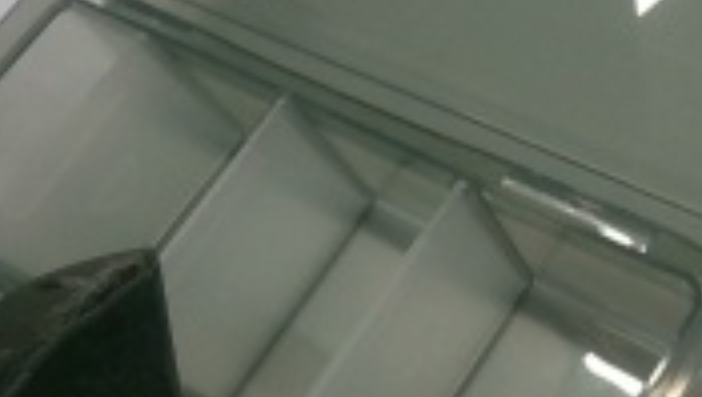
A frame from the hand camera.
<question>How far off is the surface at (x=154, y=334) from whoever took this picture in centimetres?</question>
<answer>9.0 cm</answer>
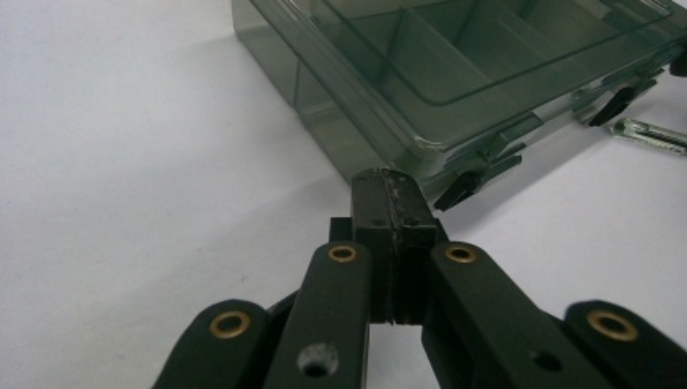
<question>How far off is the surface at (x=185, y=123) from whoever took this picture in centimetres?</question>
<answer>14.1 cm</answer>
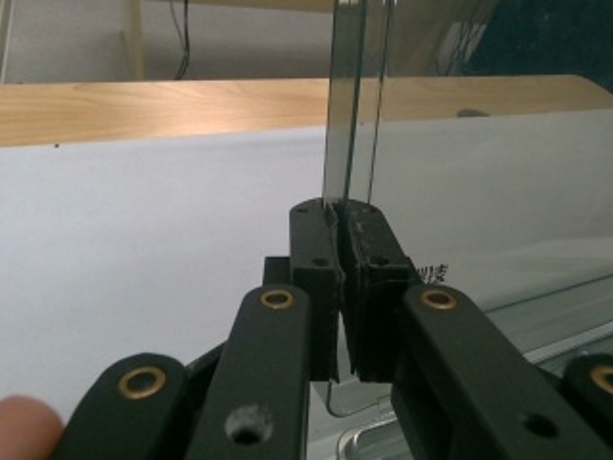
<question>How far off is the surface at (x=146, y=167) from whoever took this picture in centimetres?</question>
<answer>22.8 cm</answer>
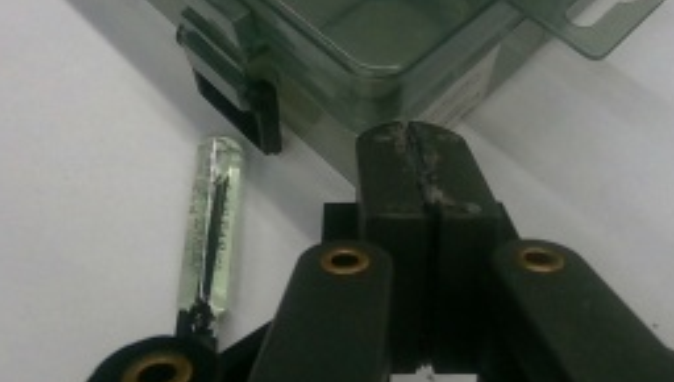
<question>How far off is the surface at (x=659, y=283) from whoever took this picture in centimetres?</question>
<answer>12.2 cm</answer>
